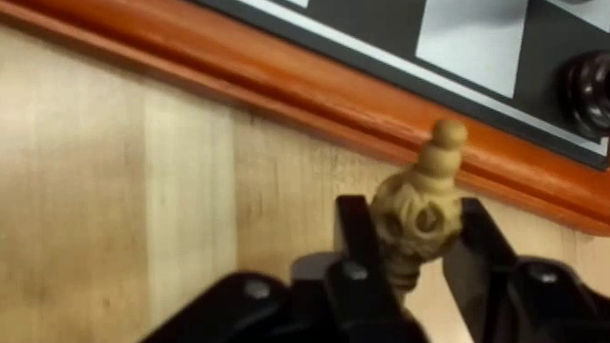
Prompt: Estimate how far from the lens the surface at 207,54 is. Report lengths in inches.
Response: 7.0in

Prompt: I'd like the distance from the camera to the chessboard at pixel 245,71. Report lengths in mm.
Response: 183mm

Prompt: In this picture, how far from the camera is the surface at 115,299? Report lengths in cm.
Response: 18.1cm

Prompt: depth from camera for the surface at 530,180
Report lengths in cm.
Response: 22.5cm

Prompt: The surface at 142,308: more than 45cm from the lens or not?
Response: no

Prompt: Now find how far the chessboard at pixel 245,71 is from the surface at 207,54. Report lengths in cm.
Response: 1.1cm

